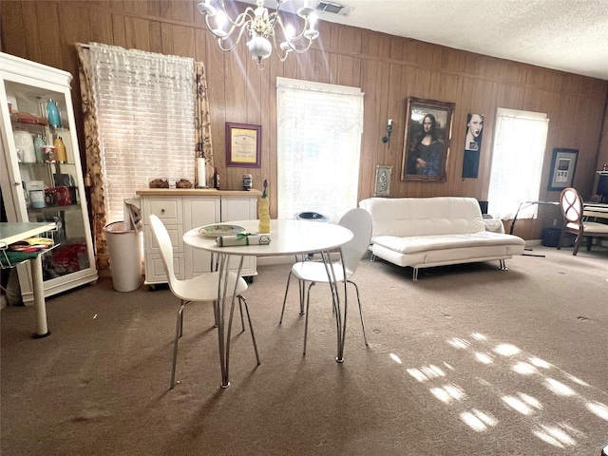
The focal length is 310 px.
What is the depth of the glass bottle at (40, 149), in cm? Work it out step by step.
Edges: (39, 134), (39, 162)
Real span: about 23.2 cm
Span in the image = 162 - 134 = 28 px
Distance = focal length * real span / span in the image = 310 * 23.2 / 28 = 256.9 cm
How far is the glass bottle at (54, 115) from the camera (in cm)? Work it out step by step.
Edges: (51, 98), (55, 128)
Real span: about 25.2 cm
Span in the image = sqrt((55 - 51)^2 + (128 - 98)^2) = 30 px
Distance = focal length * real span / span in the image = 310 * 25.2 / 30 = 260.4 cm
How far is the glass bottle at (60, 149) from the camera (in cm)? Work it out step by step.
Edges: (58, 135), (62, 163)
Real span: about 24.2 cm
Span in the image = sqrt((62 - 58)^2 + (163 - 135)^2) = 28 px
Distance = focal length * real span / span in the image = 310 * 24.2 / 28 = 267.9 cm
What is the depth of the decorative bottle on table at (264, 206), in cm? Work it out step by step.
Edges: (264, 179), (266, 233)
Real span: about 31.8 cm
Span in the image = sqrt((266 - 264)^2 + (233 - 179)^2) = 54 px
Distance = focal length * real span / span in the image = 310 * 31.8 / 54 = 182.6 cm
